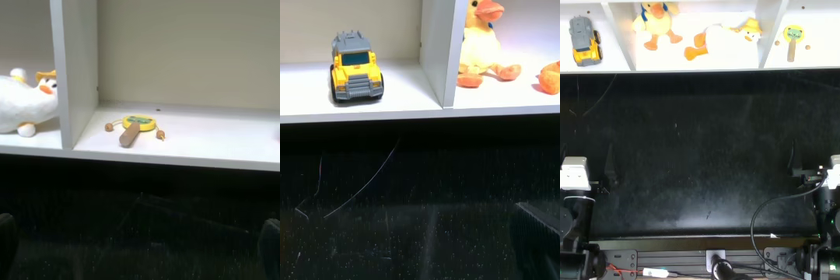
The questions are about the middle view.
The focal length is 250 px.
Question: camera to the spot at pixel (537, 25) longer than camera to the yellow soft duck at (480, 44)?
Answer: Yes

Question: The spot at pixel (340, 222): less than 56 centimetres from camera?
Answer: Yes

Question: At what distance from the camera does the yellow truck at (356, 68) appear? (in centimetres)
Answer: Close to 30.8 centimetres.

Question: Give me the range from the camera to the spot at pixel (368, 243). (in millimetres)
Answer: Looks like 258 millimetres.

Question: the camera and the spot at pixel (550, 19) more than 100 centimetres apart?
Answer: No

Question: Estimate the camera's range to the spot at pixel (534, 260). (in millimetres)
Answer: 88 millimetres from the camera.

